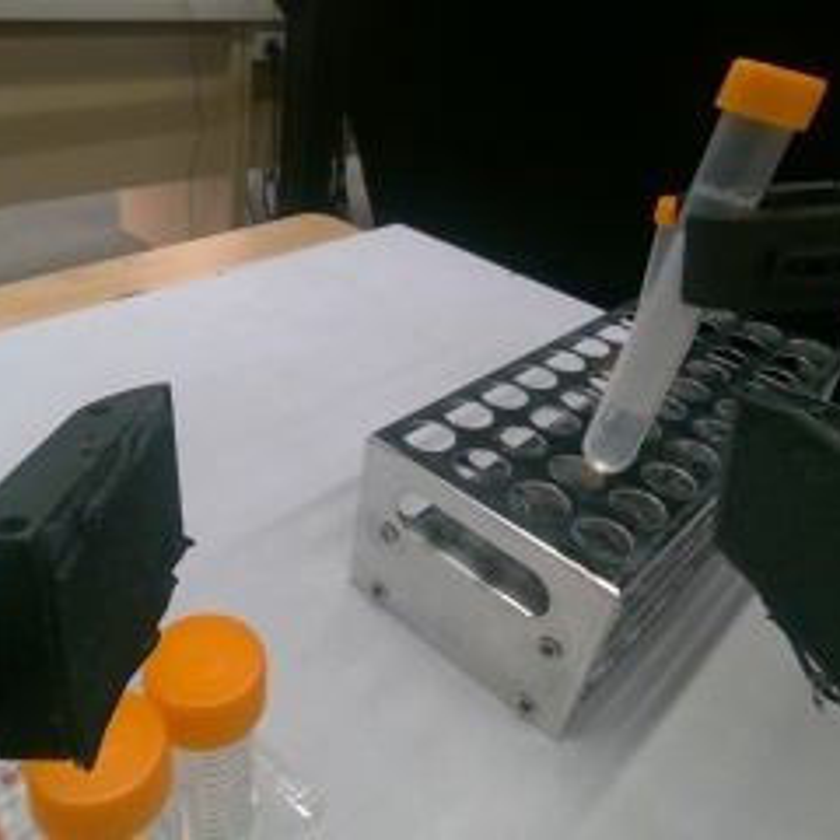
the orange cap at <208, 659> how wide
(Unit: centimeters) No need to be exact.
A grasp on the orange cap at <208, 659> requires a jaw opening of about 2 centimeters.
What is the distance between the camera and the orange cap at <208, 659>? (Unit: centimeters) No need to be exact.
Seen from the camera, the orange cap at <208, 659> lies at a depth of 13 centimeters.
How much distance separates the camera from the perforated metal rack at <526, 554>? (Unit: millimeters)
In this image, the depth of the perforated metal rack at <526, 554> is roughly 238 millimeters.
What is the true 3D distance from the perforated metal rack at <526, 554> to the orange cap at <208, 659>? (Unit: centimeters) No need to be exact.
The perforated metal rack at <526, 554> and the orange cap at <208, 659> sit about 13 centimeters from each other.
